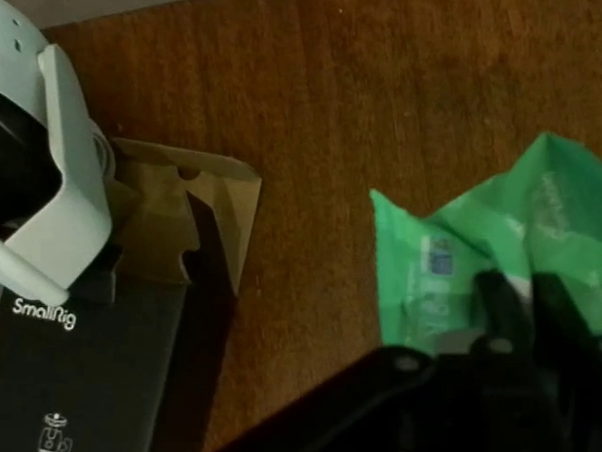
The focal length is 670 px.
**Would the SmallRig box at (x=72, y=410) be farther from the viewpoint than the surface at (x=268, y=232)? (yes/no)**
no

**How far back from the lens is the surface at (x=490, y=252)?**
16.0 cm

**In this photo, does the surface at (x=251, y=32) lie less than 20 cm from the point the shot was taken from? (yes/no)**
no

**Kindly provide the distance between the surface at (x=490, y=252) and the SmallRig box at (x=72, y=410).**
20.8 cm

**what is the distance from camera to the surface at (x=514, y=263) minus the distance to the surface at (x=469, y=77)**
-19.4 cm

